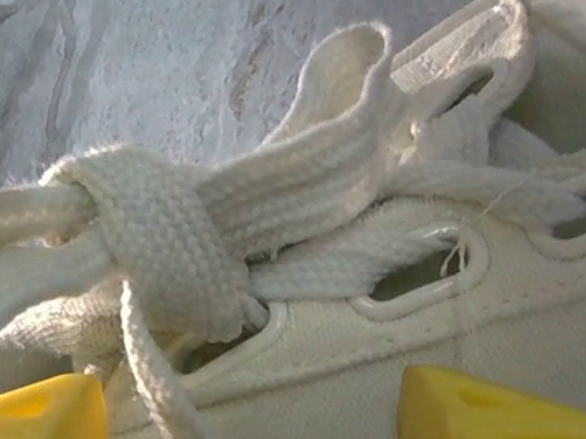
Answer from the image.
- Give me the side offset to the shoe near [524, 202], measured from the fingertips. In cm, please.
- Right: 4.4 centimeters
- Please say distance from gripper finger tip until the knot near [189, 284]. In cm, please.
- 1.9 centimeters
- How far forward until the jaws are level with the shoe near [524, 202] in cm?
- 2.1 centimeters
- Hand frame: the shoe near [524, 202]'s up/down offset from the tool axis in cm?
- Up: 2.1 centimeters
